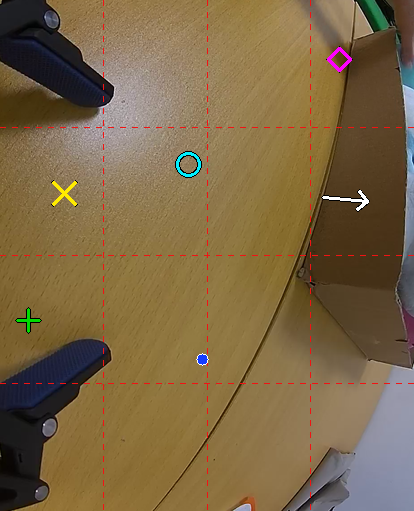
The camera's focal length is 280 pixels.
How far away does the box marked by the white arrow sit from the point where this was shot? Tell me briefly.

Maybe 190 mm.

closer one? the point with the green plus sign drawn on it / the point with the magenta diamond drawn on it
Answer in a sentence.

The point with the green plus sign drawn on it, by the look of it.

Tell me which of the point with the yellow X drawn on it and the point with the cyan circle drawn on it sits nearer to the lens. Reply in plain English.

Looks like the point with the yellow X drawn on it.

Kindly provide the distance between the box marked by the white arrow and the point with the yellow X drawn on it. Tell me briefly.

The distance is about 207 mm.

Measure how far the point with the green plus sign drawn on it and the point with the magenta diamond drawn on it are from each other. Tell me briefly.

That's roughly 438 mm.

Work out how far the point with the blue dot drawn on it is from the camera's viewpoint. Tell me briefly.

It's about 164 mm away.

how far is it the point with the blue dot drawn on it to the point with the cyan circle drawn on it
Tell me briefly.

It's about 117 mm.

